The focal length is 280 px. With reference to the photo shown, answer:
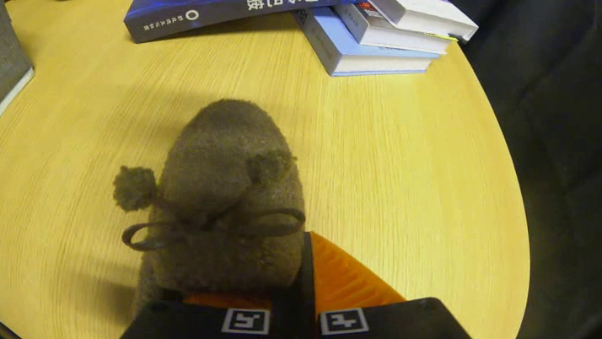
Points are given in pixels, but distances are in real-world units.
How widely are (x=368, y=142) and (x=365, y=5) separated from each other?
0.616 ft

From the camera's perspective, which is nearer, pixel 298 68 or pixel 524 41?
pixel 298 68

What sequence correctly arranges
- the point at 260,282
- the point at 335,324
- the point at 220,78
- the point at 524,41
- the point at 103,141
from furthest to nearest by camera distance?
1. the point at 524,41
2. the point at 220,78
3. the point at 103,141
4. the point at 260,282
5. the point at 335,324

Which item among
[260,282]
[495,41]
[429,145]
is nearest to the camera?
[260,282]

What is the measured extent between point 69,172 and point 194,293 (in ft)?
0.540

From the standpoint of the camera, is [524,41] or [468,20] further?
[524,41]

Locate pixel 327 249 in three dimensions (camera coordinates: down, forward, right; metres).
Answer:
(0.047, 0.136, 0.013)

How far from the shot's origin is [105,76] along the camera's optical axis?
0.209 metres

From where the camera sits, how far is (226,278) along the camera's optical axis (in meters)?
0.102

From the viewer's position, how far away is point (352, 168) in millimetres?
233

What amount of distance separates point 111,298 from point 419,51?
1.407ft

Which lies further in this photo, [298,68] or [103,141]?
[298,68]

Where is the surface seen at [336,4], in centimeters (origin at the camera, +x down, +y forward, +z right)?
(-20.7, 25.3, 4.1)

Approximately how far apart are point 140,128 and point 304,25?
0.237 metres

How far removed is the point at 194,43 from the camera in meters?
0.253

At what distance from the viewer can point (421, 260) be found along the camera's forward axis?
207 millimetres

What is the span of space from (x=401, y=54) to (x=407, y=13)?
2.50 inches

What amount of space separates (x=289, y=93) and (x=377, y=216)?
0.498 feet

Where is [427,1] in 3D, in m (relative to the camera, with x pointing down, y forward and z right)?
(-0.241, 0.265, 0.168)

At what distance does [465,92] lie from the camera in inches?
13.37

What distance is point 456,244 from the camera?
0.221 m

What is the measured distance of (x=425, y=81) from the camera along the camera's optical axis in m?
0.323

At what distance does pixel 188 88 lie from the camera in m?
0.228
